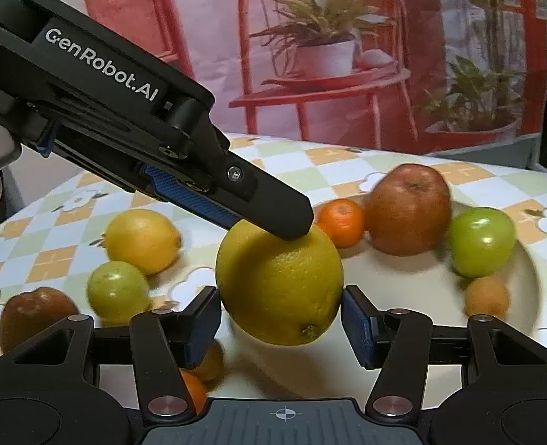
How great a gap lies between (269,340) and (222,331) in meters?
0.116

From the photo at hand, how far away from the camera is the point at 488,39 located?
2.725ft

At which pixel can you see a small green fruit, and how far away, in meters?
[118, 290], 0.247 meters

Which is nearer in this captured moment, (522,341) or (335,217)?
(522,341)

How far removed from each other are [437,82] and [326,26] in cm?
33.5

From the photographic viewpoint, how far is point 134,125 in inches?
3.42

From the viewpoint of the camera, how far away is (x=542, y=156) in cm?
107.4

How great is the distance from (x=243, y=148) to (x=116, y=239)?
26.8cm

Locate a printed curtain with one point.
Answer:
(314, 0)

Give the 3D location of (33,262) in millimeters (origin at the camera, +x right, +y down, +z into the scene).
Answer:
(-262, 47, 357)

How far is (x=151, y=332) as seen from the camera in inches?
3.41

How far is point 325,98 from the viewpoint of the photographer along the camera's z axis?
2.914 feet

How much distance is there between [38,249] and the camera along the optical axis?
0.380 meters

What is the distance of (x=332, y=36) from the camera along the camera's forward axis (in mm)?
809

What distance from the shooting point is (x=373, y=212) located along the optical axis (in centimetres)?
25.3

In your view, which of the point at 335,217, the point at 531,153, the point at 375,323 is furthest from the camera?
the point at 531,153

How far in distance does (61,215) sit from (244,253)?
1.336 feet

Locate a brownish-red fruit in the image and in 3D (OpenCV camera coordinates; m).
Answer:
(35, 315), at (-0.151, 0.061, 0.204)

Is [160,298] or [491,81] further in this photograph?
[491,81]

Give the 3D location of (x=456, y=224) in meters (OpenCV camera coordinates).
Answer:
(0.117, 0.002, 0.225)
